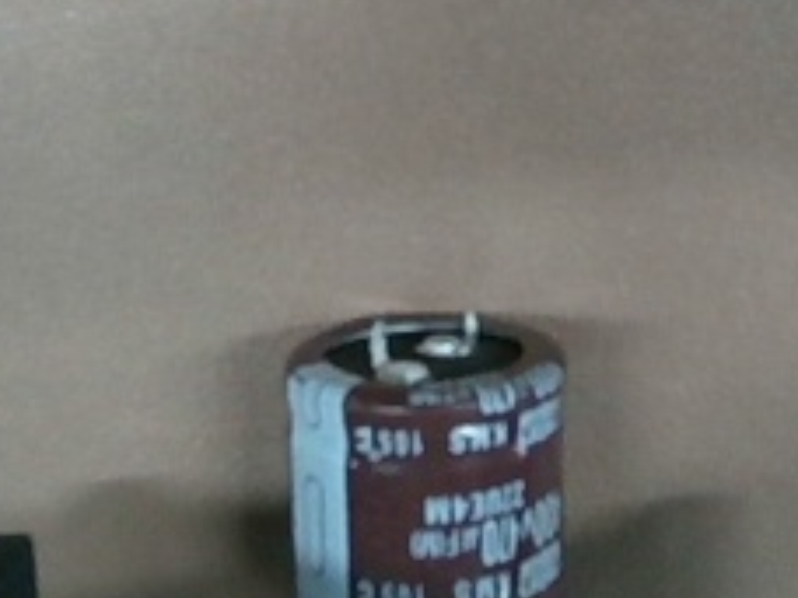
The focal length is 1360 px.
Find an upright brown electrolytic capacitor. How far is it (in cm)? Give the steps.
Location: (432, 561)
Edges: (292, 566), (565, 566)
Size in pixels = 565 − 292 = 273 px
Actual size ≈ 2.9 cm
Depth = focal length × actual size / size in pixels = 1360 × 2.9 / 273 = 14.4 cm
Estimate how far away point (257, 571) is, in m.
0.165
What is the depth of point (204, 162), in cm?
15.8
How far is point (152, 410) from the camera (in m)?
0.161
